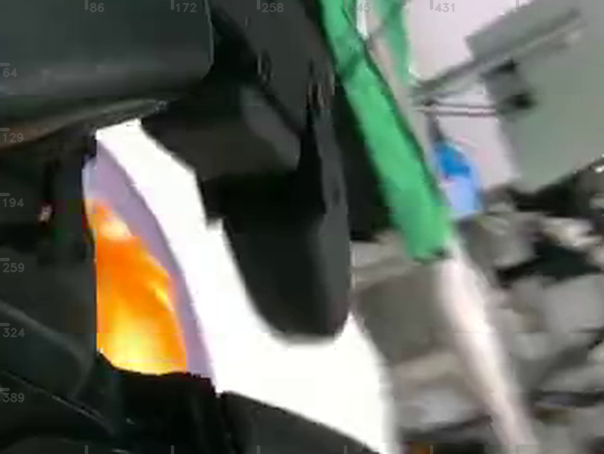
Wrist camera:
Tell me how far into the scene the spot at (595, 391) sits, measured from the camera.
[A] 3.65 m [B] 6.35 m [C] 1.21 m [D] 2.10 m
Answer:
D
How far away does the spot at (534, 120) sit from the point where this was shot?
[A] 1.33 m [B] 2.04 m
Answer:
A
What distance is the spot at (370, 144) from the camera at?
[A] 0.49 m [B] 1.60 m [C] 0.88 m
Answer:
C
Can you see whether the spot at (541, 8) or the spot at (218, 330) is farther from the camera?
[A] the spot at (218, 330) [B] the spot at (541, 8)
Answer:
B
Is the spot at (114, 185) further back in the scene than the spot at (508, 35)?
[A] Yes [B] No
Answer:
B
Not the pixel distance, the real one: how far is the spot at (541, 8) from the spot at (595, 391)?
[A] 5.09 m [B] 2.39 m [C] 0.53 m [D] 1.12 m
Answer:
D
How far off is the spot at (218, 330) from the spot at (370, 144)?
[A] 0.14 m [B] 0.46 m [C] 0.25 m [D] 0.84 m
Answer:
B
